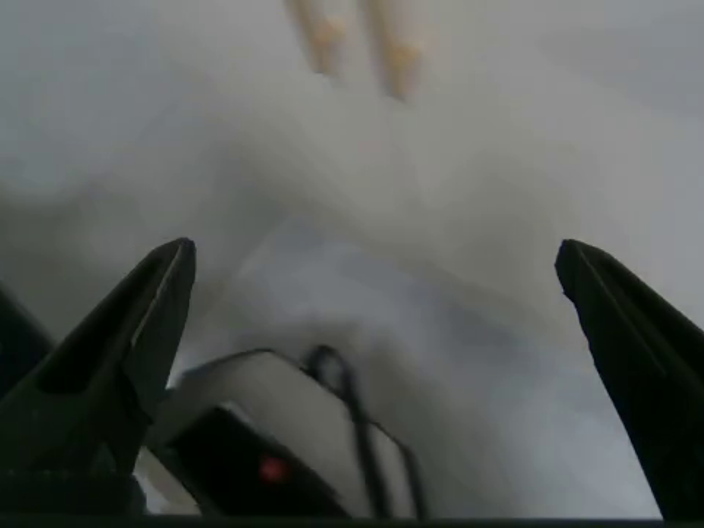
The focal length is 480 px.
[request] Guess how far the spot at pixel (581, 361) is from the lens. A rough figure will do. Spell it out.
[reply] seventy-nine centimetres
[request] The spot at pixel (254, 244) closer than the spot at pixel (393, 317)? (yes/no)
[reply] no
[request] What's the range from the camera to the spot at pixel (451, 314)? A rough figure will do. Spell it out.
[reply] eighty-eight centimetres
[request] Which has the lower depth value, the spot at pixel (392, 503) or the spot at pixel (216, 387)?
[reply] the spot at pixel (392, 503)
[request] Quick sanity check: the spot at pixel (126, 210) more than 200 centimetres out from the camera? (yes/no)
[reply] no
